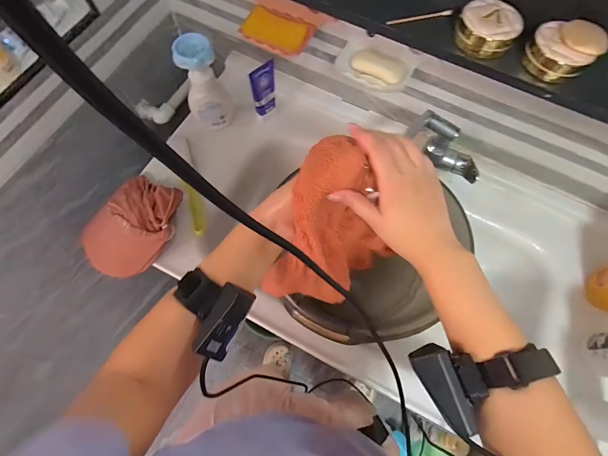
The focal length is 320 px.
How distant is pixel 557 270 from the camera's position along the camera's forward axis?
628mm

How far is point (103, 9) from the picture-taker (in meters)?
0.617

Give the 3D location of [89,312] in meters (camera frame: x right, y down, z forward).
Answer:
(-0.684, 0.269, 1.019)

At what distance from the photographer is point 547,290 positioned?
628 millimetres

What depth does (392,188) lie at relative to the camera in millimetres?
321

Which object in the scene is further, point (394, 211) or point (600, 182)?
point (600, 182)

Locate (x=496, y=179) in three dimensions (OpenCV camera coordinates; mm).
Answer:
(417, -105, 690)

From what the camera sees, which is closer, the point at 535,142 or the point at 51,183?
the point at 535,142

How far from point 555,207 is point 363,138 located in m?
0.535

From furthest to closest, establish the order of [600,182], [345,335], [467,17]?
[600,182] > [345,335] > [467,17]

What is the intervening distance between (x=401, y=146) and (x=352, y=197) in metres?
0.072

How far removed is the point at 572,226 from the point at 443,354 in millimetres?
542

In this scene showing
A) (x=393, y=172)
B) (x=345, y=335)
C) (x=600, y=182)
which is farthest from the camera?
(x=600, y=182)

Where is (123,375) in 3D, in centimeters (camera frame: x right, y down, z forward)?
(-16.3, 13.3, 28.9)

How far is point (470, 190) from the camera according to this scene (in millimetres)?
714

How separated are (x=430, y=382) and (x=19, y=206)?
2.828 ft

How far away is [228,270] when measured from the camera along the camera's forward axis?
1.144 feet

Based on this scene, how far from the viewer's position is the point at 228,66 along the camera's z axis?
771 mm

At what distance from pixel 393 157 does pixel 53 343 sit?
114.8 centimetres

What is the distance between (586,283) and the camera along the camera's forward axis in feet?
2.004

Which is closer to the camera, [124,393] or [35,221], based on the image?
[124,393]

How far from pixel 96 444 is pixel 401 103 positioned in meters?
0.691

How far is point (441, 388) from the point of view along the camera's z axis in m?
0.274
